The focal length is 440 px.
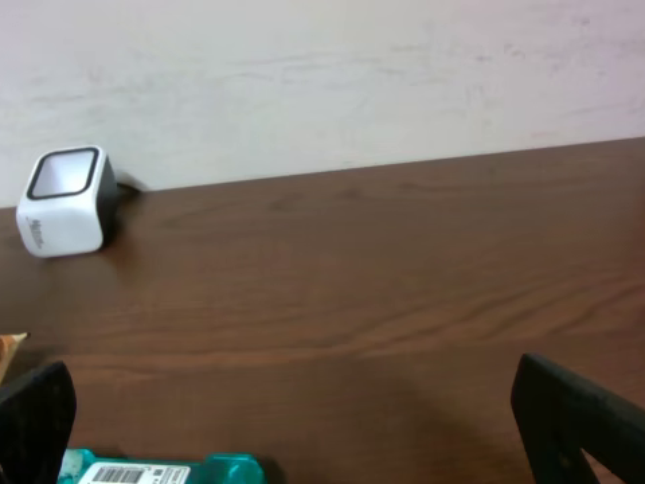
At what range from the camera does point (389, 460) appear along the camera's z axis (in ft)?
0.831

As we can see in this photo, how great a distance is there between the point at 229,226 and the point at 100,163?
0.166 m

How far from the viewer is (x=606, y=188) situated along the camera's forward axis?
522mm

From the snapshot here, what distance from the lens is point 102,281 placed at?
1.378 feet

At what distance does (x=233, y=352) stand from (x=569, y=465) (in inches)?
10.72

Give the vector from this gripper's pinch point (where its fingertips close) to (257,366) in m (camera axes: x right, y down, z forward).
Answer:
(-0.040, 0.057, 0.223)

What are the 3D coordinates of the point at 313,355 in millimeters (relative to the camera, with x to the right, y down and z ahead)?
(-7, 84, 325)

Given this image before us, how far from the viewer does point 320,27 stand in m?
0.514

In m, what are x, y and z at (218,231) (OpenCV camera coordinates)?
(-0.119, -0.012, 0.491)

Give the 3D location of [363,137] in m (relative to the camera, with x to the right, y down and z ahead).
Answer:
(0.054, -0.140, 0.591)

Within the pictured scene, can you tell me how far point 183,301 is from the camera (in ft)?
1.266

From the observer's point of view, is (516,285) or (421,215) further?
(421,215)

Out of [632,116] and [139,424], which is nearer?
[139,424]

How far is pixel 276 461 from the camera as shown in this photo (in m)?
0.254

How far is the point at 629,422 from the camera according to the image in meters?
0.070

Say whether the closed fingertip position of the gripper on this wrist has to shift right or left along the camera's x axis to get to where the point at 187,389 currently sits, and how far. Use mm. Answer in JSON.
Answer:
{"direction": "left", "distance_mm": 87}

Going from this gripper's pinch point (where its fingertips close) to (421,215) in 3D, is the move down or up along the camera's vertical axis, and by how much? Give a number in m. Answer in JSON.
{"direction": "up", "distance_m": 0.064}

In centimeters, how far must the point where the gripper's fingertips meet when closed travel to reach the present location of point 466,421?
21.6

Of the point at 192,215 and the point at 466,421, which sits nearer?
the point at 466,421

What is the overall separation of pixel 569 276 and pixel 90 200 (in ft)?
1.523

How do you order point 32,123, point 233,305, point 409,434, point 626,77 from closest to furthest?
point 409,434
point 233,305
point 32,123
point 626,77

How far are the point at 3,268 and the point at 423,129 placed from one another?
538 millimetres

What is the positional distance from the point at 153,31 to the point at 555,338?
511 millimetres

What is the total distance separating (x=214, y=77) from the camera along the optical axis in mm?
528

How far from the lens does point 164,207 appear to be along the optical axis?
21.70 inches

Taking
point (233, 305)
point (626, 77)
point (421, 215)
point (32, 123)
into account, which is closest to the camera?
point (233, 305)

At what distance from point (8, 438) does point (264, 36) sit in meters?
0.522
